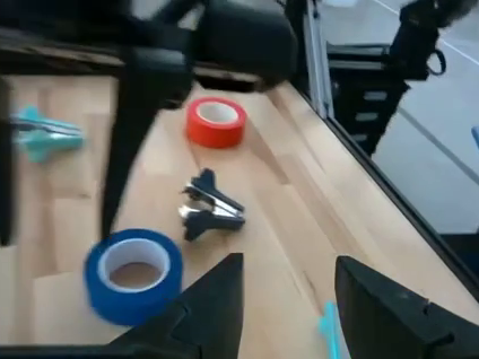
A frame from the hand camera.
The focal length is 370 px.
After swapping the positions of the blue tape roll seen at (122,304) and the red tape roll seen at (215,114) in an editor, which side of the red tape roll seen at (215,114) is the blue tape roll seen at (122,304) on, left or right?
Answer:
right
In a frame centered on the red tape roll seen at (215,114) with image x pointing right, is the x coordinate of the blue tape roll seen at (122,304) negative or positive?
Answer:
negative
Which of the blue tape roll seen at (122,304) or the red tape roll seen at (215,114) could a straight wire from the camera reach using the shorter length?
Answer:
the blue tape roll
